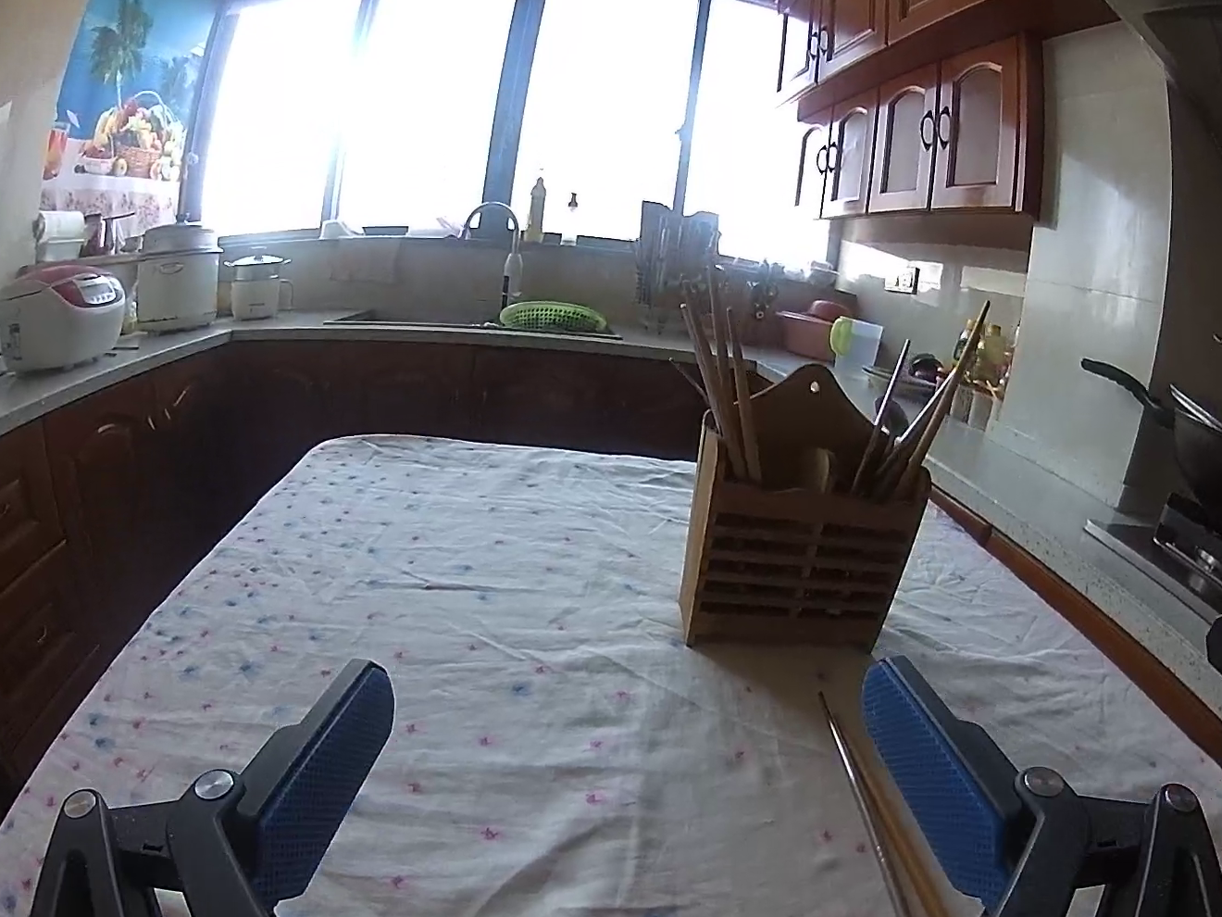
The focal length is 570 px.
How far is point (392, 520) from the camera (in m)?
0.479
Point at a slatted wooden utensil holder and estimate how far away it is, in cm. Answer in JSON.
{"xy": [781, 565], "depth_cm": 35.3}
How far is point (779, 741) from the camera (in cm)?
29.3
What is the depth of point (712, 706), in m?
0.316
